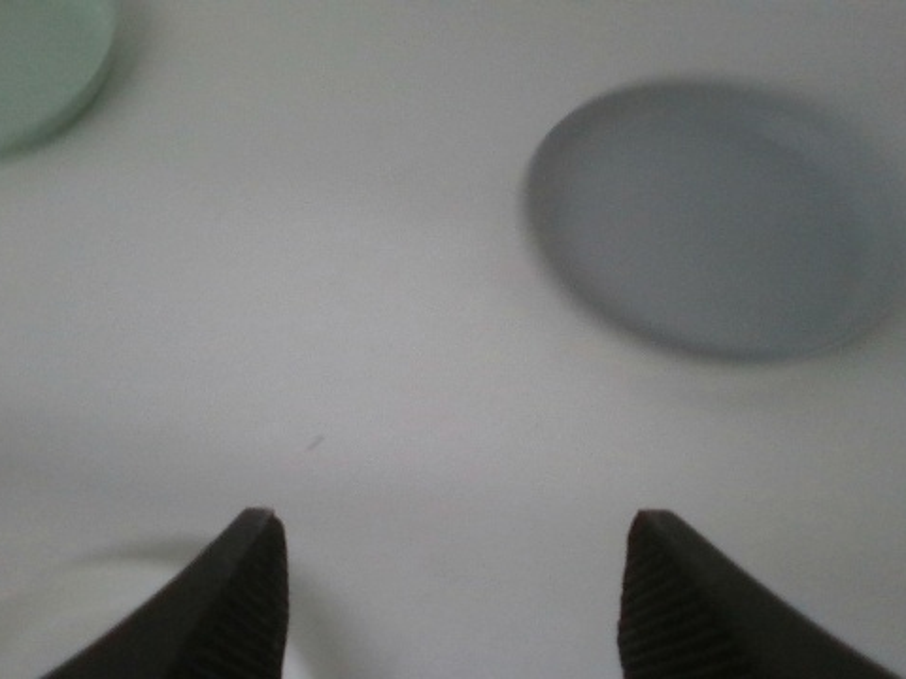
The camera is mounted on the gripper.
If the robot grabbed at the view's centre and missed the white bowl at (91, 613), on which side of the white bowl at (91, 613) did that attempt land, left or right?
right
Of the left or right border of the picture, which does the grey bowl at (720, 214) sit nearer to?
right
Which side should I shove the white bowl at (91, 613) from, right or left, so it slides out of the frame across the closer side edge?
right
